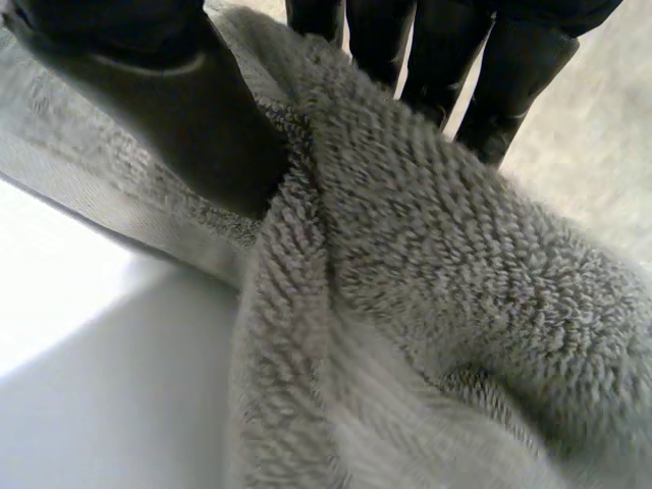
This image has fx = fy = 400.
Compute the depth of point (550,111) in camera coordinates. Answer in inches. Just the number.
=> 19
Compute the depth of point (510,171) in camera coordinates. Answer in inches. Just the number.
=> 20
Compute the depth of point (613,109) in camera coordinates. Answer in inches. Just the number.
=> 17
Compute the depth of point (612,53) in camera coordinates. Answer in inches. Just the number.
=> 17
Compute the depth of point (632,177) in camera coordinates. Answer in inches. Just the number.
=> 18
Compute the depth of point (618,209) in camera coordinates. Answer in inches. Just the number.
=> 19
